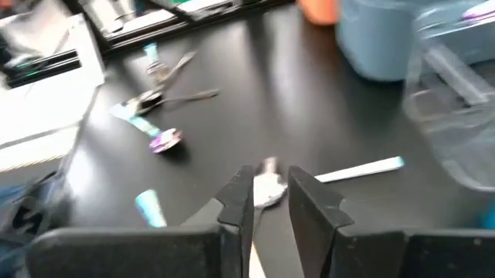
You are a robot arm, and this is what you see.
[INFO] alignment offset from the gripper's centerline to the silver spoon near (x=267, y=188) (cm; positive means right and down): [1, 9]
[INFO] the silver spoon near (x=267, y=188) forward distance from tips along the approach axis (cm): 15
